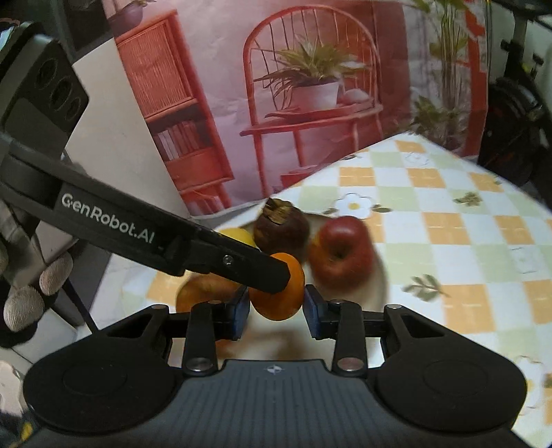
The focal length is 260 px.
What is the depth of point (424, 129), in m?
0.741
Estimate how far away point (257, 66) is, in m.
0.602
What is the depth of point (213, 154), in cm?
76.2
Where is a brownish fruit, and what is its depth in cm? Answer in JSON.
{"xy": [280, 229], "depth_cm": 23.5}
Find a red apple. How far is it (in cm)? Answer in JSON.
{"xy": [342, 249], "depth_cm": 19.5}
